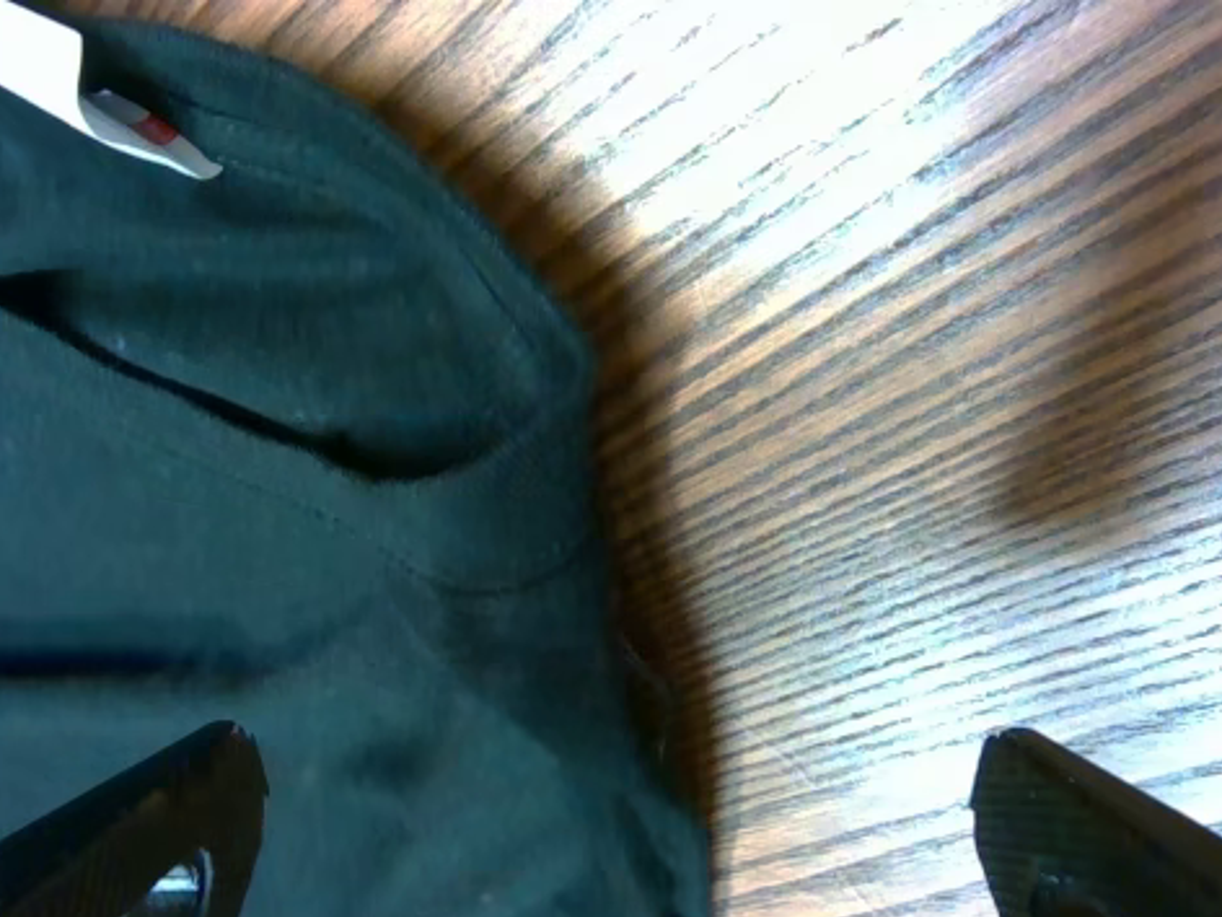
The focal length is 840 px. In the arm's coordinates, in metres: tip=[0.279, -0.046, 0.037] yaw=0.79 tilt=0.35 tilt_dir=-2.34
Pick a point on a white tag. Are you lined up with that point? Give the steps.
White tag: at (6, 42)
Going straight down, the gripper lands at: (718, 566)
Gap right in the image ≈ -0.117 m
Gap up in the image ≈ 0.077 m
Image right, in the arm's axes = (cos(yaw), sin(yaw)) = (cos(0.79), sin(0.79)) = (0.704, 0.710)
Image up, in the arm's axes = (-sin(yaw), cos(yaw)) = (-0.710, 0.704)
Move = gap right × image right + gap up × image up = -0.117 × (0.704, 0.710) + 0.077 × (-0.710, 0.704) = (-0.137, -0.029) m
Goal = tip + move = (0.279, -0.046) + (-0.137, -0.029) = (0.142, -0.075) m
Distance to move = √((-0.137)² + (-0.029)²) = 0.140 m
Lined up (within 0.02 m)? 0.140 ≥ 0.02, so no
